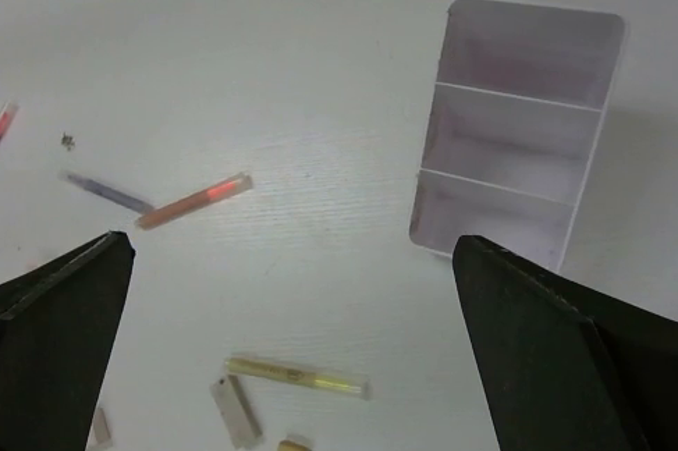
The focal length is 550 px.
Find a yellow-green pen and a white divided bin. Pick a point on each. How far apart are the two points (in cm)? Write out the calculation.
Yellow-green pen: at (347, 384), depth ≈ 42.1 cm
White divided bin: at (526, 71), depth ≈ 37.1 cm
Difference in the image plane ≈ 26.0 cm
Depth difference = 42.1 − 37.1 = 5.0 cm
Straight-line distance = √(difference in the image plane² + depth difference²) = √(26.0² + 5.0²) = 26.5 cm
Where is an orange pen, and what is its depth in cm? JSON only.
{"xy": [235, 184], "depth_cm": 49.5}
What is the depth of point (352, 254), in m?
0.44
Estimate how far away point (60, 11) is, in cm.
62.7
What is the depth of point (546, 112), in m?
0.32
